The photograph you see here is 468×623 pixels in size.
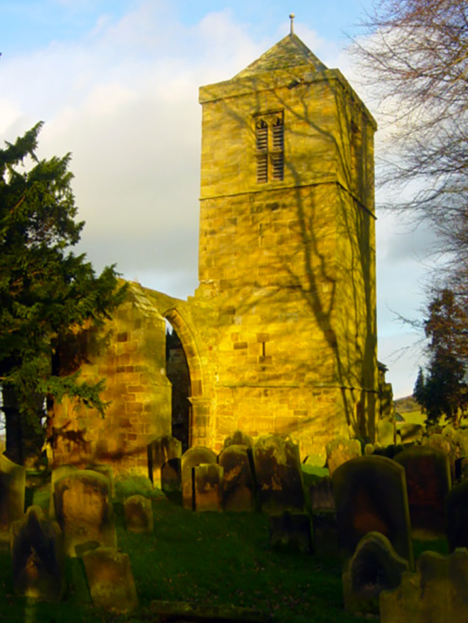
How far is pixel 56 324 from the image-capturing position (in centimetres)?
1159

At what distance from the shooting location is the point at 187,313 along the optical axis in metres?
18.1

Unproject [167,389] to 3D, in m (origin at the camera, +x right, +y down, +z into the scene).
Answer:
(-1.32, 1.57, 14.52)

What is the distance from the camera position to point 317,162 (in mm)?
19090

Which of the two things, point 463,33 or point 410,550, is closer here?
point 410,550

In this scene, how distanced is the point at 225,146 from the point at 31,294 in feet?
33.3

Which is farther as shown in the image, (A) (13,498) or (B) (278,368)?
(B) (278,368)

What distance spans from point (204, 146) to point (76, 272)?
30.9ft

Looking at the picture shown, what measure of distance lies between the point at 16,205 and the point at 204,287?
8.09m

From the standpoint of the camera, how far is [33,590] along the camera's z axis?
6.22m

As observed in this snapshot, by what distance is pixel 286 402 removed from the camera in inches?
713

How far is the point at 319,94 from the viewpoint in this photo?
63.6ft

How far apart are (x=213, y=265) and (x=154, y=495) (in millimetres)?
9144

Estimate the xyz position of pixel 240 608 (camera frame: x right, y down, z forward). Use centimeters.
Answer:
(5, 233, 570)

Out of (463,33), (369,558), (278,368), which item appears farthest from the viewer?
(278,368)

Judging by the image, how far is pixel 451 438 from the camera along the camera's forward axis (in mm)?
13262

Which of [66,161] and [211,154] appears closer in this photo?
[66,161]

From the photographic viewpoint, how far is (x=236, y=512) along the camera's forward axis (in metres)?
10.3

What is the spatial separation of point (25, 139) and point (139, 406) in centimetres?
542

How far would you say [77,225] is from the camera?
14.8m

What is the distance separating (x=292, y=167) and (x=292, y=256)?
2459 mm

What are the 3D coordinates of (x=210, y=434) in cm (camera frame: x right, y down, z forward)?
(-60, 312, 1834)

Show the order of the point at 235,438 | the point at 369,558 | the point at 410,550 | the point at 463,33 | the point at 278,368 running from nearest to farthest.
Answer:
the point at 369,558
the point at 410,550
the point at 463,33
the point at 235,438
the point at 278,368
